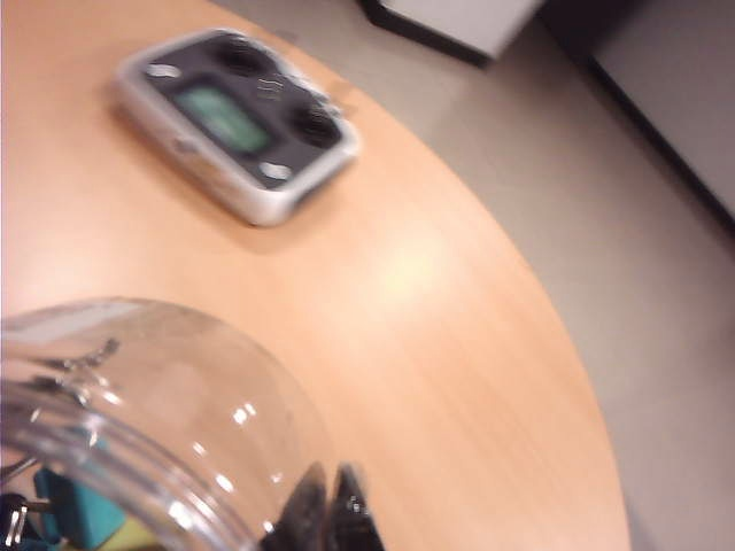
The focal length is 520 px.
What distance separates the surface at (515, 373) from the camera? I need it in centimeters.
48.3 cm.
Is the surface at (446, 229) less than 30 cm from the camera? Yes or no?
No.
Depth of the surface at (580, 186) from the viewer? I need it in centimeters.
325.3 cm.
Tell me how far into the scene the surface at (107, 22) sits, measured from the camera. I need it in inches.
18.6 in.
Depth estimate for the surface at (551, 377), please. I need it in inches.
20.2 in.
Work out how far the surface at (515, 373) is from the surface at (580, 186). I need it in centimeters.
306.5 cm.
